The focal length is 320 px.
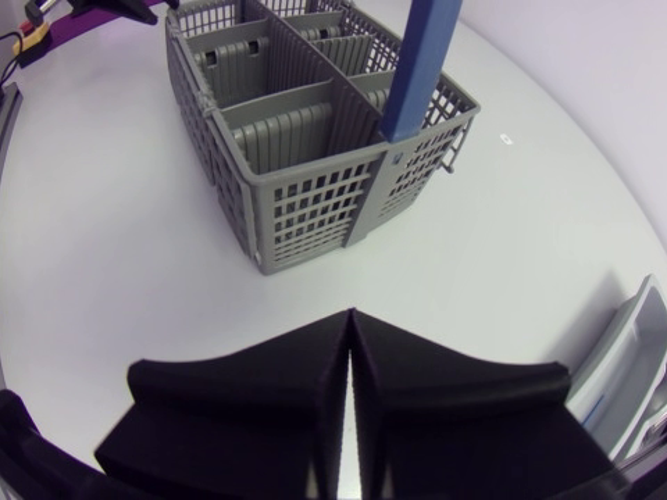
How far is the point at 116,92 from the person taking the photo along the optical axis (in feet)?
0.940

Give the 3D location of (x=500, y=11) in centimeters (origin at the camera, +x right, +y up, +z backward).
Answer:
(34.3, 49.7, -44.9)

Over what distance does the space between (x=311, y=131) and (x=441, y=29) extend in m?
0.111

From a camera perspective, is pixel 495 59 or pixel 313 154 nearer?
pixel 313 154

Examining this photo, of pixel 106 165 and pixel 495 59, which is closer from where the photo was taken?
pixel 106 165

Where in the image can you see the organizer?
(631, 346)

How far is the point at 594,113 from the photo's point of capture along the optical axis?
0.399m

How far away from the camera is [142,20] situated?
0.162 metres

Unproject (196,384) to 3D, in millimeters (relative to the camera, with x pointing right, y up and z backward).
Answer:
(-20, -19, -40)

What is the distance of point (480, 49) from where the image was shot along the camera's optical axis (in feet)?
1.550

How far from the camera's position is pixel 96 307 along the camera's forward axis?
0.624 ft

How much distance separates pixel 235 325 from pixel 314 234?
0.085 metres

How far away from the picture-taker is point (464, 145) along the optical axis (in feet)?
1.064

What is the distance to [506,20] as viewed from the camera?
0.451 metres

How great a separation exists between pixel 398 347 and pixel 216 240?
0.197 meters

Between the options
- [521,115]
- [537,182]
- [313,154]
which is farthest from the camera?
[521,115]

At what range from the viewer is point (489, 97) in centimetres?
38.7

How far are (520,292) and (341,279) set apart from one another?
0.546 feet
